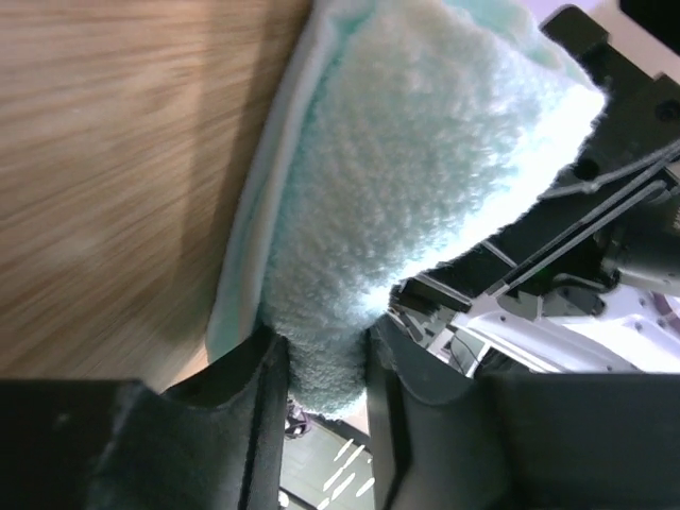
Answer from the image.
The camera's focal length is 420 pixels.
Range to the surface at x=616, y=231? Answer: 21.3 centimeters.
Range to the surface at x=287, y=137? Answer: 9.2 centimeters.
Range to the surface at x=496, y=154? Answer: 8.8 centimeters.
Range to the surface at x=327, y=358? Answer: 12.5 centimeters.
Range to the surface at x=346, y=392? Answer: 13.5 centimeters.
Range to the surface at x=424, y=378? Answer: 7.8 centimeters.
